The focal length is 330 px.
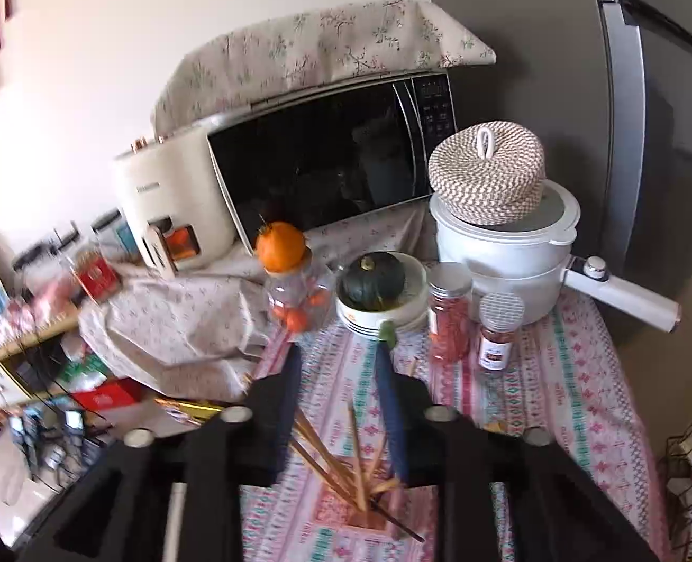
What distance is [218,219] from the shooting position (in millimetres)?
668

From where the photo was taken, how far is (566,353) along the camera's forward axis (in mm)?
409

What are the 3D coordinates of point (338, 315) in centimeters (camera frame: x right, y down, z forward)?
(-1.3, 6.3, 59.7)

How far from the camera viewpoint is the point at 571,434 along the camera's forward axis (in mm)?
313

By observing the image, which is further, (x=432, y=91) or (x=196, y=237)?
(x=196, y=237)

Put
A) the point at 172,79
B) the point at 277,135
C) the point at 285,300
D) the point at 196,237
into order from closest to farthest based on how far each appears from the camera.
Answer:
the point at 172,79
the point at 277,135
the point at 285,300
the point at 196,237

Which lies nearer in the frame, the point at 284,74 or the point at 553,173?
the point at 284,74

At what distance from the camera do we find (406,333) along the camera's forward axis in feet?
1.736

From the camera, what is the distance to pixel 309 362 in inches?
20.65

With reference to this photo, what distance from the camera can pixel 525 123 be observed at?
56.4 centimetres

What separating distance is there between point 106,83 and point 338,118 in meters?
0.706

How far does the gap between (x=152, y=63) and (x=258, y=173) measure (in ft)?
1.749

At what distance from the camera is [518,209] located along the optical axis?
0.364 meters

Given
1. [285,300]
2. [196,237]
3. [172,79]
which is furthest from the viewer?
[196,237]

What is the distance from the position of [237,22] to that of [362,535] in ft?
3.450

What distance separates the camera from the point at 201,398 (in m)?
0.774

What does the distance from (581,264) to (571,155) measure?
9.39 inches

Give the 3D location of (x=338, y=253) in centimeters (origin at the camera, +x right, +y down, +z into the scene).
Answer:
(-1.5, -5.6, 66.4)

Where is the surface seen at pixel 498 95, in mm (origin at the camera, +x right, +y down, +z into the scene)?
(356, -426, 606)

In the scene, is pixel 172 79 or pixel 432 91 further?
pixel 432 91

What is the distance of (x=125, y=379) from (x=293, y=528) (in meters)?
0.895

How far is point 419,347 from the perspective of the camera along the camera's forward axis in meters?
0.502

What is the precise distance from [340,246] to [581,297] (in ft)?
1.607
